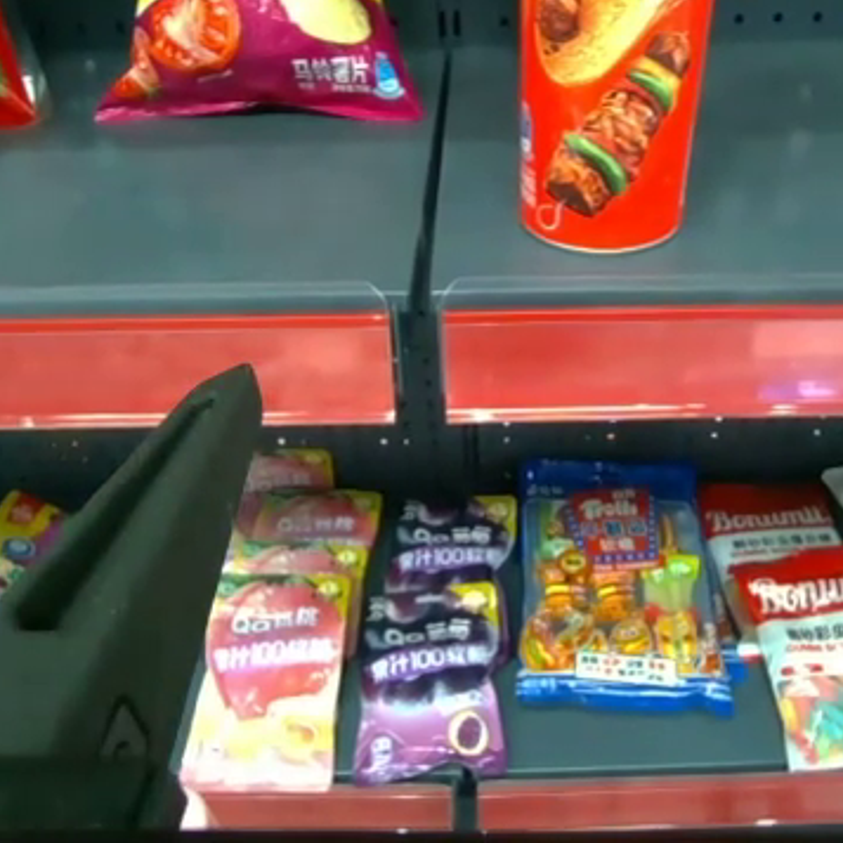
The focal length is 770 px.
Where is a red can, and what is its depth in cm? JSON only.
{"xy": [615, 43], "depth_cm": 24.1}
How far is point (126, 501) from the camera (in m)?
0.094
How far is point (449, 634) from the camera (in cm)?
62.0
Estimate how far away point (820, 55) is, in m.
0.463
